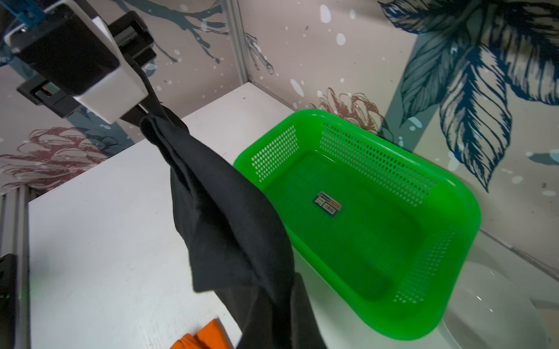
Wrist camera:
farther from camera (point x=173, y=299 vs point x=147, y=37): Point x=173, y=299
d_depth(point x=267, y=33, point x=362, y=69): 14.3 cm
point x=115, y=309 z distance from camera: 34.0 cm
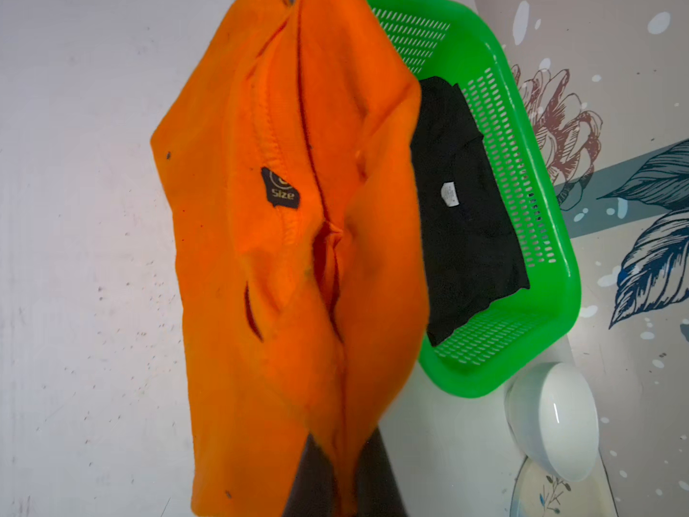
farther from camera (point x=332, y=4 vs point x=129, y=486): Point x=129, y=486
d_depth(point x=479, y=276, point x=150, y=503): 15.7 cm
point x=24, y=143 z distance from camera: 22.8 cm
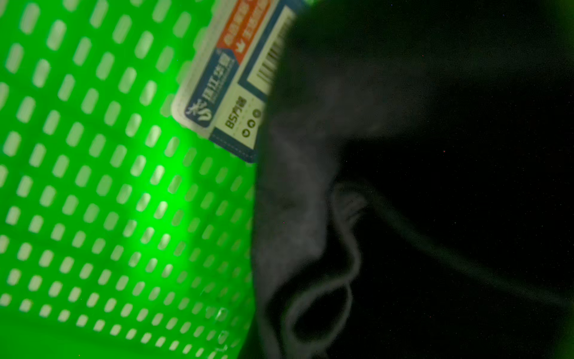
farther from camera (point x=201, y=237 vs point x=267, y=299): Point x=201, y=237
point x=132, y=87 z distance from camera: 8.2 cm
